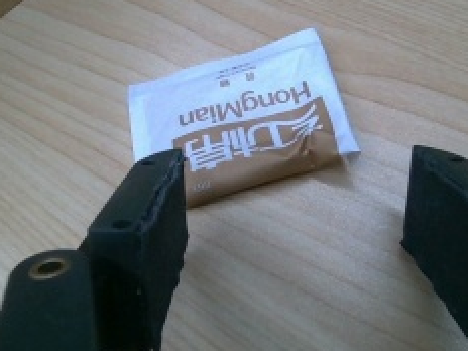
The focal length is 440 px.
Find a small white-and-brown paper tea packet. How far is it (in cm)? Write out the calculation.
Pixel: (243, 115)
Endpoints: (133, 156), (337, 91)
Span in the image = √((337 - 133)² + (156 - 91)²) = 214 px
True span ≈ 6.0 cm
Depth = focal length × true span / span in the image = 440 × 6.0 / 214 = 12.3 cm
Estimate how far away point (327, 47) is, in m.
0.14
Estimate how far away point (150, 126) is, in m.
0.13
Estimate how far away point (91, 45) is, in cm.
15.4
